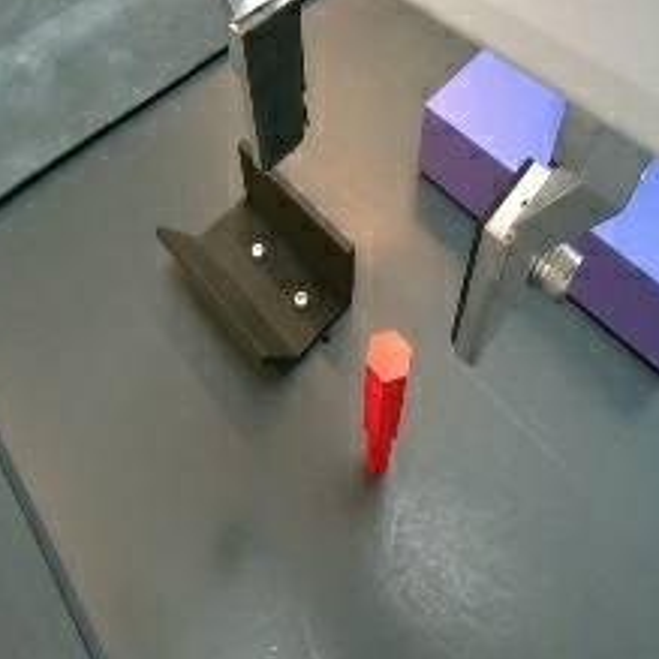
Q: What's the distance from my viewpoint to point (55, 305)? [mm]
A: 364 millimeters.
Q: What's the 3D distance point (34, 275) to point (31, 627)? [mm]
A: 213 millimeters.
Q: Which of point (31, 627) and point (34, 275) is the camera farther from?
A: Point (34, 275).
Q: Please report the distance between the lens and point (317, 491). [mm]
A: 297 millimeters.
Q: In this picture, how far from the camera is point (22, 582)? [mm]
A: 261 millimeters.
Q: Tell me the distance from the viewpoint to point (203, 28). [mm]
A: 484 millimeters.
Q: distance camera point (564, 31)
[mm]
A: 65 millimeters.
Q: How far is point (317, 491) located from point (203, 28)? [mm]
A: 382 millimeters.
